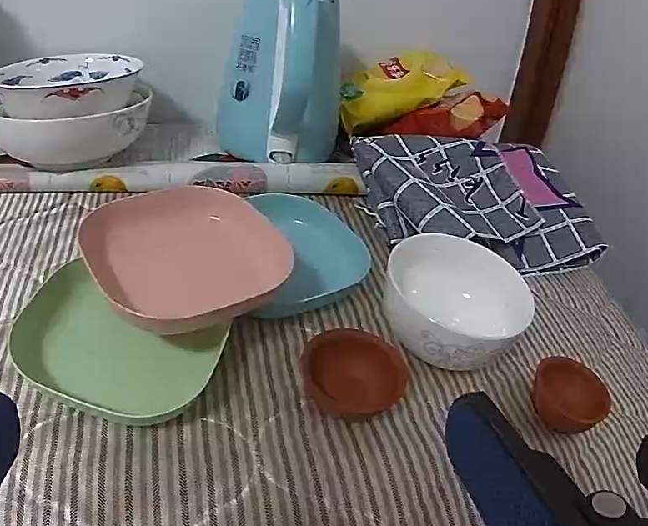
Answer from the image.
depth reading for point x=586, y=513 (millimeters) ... 72
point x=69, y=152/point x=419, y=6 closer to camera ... point x=69, y=152
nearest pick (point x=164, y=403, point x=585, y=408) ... point x=164, y=403
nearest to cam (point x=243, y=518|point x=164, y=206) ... point x=243, y=518
